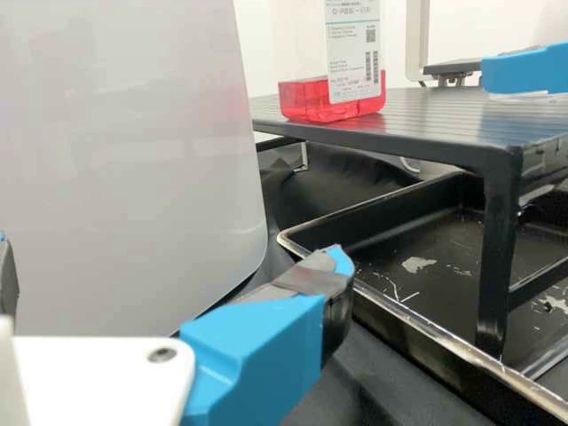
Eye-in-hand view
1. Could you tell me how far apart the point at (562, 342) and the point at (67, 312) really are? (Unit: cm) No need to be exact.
approx. 33 cm
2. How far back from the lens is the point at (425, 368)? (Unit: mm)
approx. 261 mm
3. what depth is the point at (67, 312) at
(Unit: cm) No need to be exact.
approx. 26 cm
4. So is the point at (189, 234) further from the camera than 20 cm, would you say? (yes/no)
yes
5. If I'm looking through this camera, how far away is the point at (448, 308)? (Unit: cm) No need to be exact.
approx. 33 cm
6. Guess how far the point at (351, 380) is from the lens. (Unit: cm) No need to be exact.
approx. 27 cm
